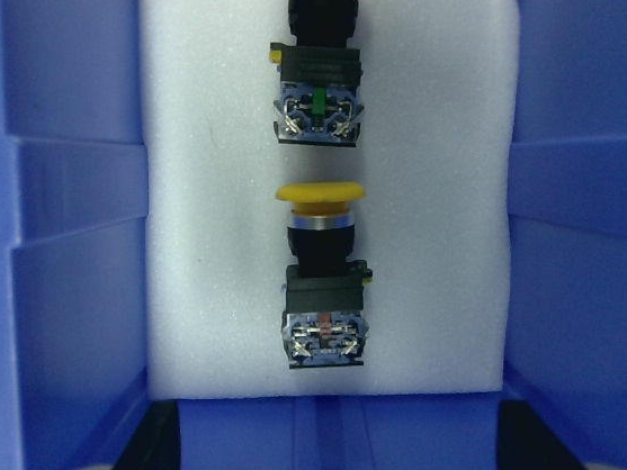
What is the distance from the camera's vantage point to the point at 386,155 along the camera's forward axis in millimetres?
240

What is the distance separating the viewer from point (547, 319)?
0.211 metres

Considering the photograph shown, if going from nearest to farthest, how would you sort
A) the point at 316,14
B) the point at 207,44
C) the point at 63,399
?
the point at 63,399, the point at 316,14, the point at 207,44

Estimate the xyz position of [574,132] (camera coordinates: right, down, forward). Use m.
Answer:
(0.094, -0.037, 0.189)

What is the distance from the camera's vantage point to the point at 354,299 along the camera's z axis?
21.9 cm

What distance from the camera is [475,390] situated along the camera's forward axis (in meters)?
0.251

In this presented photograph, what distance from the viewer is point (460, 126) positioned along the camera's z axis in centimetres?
23.8

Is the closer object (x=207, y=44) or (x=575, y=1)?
(x=575, y=1)

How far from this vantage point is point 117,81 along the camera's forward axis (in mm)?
210

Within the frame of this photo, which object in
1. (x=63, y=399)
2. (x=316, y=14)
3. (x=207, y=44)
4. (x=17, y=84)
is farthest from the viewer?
(x=207, y=44)

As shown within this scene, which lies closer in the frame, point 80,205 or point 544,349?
point 80,205

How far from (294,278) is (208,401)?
0.275ft

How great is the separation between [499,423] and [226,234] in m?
0.144

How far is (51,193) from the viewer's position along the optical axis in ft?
0.509

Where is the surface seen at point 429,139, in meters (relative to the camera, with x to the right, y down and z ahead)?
(0.053, -0.044, 0.239)

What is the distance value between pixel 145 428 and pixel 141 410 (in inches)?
4.87

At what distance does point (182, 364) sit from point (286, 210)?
0.293 ft

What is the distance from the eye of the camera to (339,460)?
0.686 ft

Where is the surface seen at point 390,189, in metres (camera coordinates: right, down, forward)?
(0.035, -0.021, 0.242)

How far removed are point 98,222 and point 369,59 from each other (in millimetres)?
136

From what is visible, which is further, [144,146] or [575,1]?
[144,146]

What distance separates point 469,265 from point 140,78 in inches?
6.88

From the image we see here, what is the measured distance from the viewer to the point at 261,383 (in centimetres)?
25.1
